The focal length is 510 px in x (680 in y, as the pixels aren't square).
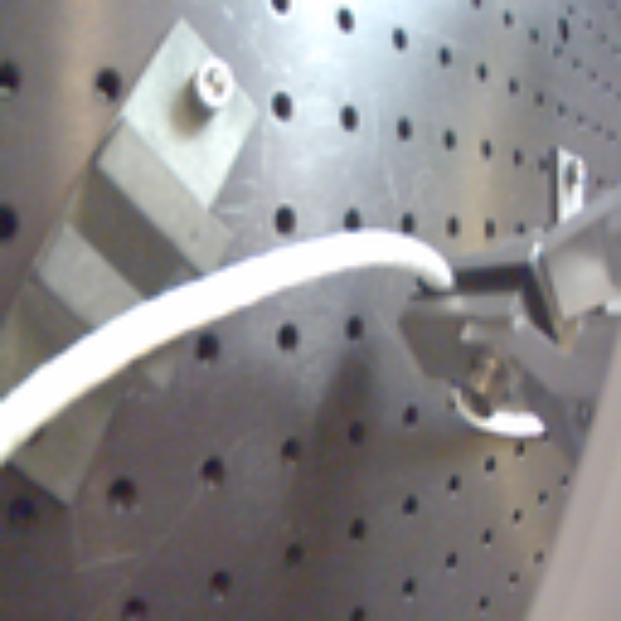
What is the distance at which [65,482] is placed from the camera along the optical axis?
0.10m

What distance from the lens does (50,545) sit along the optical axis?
103 millimetres

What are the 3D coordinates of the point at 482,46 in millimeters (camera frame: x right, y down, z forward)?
(70, -84, 194)

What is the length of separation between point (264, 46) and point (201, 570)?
108mm

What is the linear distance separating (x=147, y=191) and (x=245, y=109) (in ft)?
0.15

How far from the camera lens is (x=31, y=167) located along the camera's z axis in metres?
0.10

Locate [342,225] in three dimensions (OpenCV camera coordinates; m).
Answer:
(0.008, -0.020, 0.152)

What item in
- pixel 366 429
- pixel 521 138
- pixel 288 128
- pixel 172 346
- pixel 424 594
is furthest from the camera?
pixel 521 138

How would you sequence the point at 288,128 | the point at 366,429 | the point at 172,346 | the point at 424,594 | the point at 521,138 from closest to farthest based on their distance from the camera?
the point at 172,346 < the point at 288,128 < the point at 366,429 < the point at 424,594 < the point at 521,138

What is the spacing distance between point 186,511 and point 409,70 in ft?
0.42

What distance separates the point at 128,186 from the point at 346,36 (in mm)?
91

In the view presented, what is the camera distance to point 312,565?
0.486 feet

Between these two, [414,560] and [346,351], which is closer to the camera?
[346,351]

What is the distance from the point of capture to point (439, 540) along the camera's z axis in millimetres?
183

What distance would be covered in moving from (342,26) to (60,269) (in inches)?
4.53

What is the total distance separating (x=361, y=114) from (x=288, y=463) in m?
0.08

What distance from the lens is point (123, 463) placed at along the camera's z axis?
11.4 cm

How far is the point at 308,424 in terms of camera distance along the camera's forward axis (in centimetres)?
14.6

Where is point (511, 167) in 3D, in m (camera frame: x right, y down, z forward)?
(0.085, -0.048, 0.207)

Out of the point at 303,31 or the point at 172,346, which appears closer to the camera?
the point at 172,346

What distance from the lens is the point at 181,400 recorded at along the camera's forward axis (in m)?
0.12

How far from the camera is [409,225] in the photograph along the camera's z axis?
0.576ft

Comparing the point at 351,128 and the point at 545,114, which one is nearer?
the point at 351,128
